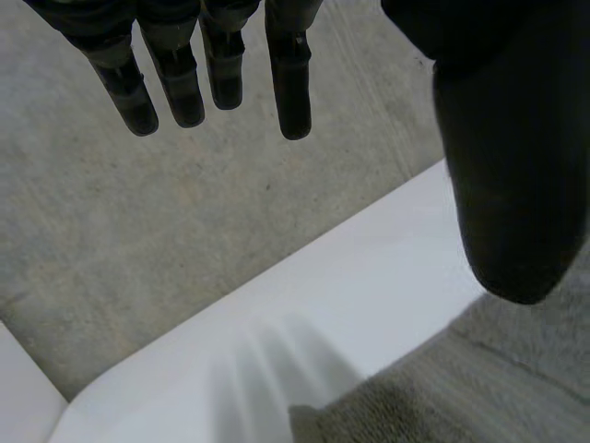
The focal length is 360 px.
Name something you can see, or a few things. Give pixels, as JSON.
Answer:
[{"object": "towel", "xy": [478, 388]}]

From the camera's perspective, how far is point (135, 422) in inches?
12.37

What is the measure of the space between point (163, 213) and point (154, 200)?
0.065 ft

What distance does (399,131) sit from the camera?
22.05 inches

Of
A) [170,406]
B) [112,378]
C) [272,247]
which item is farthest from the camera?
[272,247]

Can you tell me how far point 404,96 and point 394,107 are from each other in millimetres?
25

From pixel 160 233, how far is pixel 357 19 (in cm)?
41.1

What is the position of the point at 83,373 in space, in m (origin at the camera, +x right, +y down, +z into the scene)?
(-0.270, 0.189, 0.456)

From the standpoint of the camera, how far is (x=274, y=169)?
1.661 feet

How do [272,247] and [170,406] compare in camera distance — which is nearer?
[170,406]

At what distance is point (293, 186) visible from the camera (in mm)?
517

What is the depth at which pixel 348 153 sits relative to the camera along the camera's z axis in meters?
0.538

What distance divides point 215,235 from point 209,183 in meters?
0.071

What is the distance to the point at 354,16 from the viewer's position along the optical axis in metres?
0.522

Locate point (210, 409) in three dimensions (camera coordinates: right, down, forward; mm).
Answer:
(-66, 144, 280)

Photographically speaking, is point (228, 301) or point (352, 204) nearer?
point (228, 301)

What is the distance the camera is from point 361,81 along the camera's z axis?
21.03 inches

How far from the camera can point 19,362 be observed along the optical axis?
40.3cm
